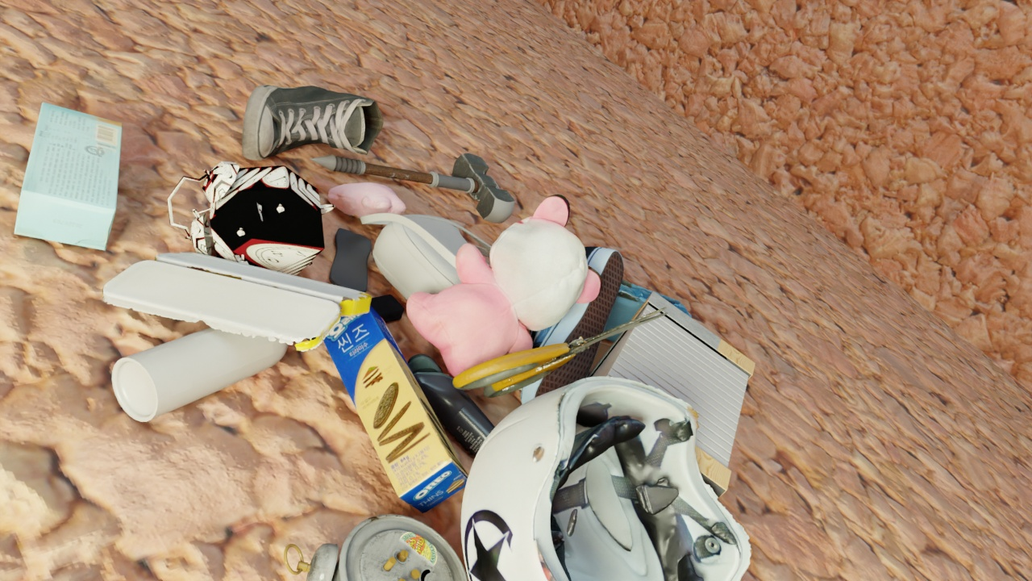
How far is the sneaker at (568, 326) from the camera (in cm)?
89.6
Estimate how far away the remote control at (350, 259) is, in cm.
88.1
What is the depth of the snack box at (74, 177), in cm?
72.0
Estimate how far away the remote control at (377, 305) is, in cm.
79.7
